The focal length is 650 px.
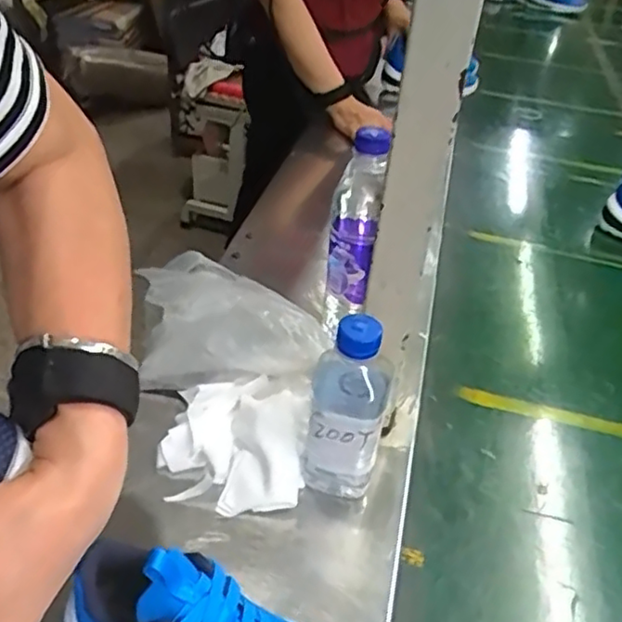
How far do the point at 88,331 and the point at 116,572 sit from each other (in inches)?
6.64

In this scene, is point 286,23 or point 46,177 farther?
point 286,23

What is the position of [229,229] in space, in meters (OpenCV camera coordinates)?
(-0.236, -0.236, 1.885)

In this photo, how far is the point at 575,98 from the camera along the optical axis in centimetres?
127.8

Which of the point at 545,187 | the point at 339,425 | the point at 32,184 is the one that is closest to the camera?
the point at 32,184

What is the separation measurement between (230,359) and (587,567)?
344 mm

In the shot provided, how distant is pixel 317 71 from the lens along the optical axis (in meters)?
1.10

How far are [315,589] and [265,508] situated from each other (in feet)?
0.23

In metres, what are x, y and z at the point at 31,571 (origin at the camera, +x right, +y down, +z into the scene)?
(-0.108, 0.101, 0.252)

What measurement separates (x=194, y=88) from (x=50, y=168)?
1.57m

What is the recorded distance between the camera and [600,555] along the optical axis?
0.53 meters

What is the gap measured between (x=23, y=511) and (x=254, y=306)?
1.110 feet

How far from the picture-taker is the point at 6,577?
0.25 m

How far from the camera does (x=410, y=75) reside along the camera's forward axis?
0.40 meters

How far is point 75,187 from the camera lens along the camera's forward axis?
328 mm

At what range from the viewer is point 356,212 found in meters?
0.60

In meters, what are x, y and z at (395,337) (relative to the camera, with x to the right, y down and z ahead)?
(0.069, 0.022, 0.528)

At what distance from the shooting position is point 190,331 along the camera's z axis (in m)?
0.59

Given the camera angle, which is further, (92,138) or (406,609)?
(406,609)

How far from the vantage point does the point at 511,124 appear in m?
1.32

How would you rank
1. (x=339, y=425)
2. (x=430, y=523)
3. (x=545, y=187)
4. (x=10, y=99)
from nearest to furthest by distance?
(x=10, y=99) < (x=339, y=425) < (x=430, y=523) < (x=545, y=187)

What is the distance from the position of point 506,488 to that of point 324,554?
0.18 m

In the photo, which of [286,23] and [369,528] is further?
[286,23]
